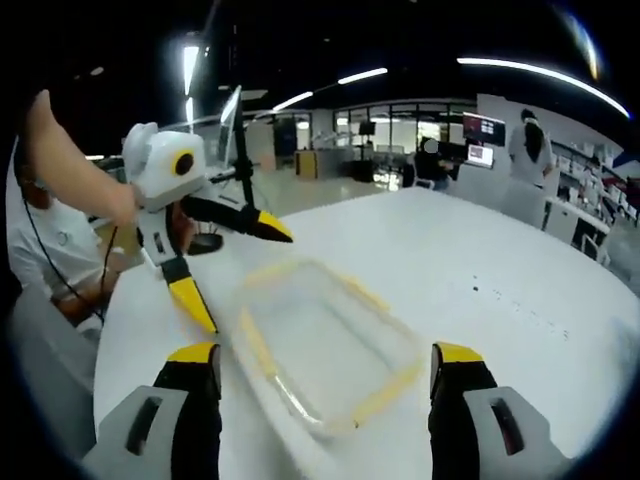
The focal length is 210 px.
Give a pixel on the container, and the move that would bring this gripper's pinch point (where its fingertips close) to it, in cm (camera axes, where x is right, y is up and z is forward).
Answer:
(324,354), offset (-1.0, -6.4, 8.6)

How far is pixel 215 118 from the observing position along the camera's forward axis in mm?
4157

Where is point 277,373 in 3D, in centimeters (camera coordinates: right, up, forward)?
(-4.8, -13.4, 19.1)

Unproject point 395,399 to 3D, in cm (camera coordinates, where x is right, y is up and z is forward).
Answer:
(7.0, -14.7, 15.6)

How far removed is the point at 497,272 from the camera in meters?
0.313

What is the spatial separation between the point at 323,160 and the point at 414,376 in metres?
4.814

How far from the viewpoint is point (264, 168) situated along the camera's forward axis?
4.891 m

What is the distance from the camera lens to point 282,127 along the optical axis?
15.662 ft

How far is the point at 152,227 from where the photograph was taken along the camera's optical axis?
0.148 m

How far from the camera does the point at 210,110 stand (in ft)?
13.063

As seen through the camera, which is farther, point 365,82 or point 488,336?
point 365,82

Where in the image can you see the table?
[500,269]

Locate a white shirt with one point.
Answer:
(49, 240)

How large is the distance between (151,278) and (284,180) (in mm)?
4727

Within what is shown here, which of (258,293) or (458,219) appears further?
(458,219)

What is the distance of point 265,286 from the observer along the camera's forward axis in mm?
324

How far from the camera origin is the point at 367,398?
162 mm

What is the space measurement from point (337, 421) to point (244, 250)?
0.374 meters

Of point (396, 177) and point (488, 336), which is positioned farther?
point (396, 177)

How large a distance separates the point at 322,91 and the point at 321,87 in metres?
0.535
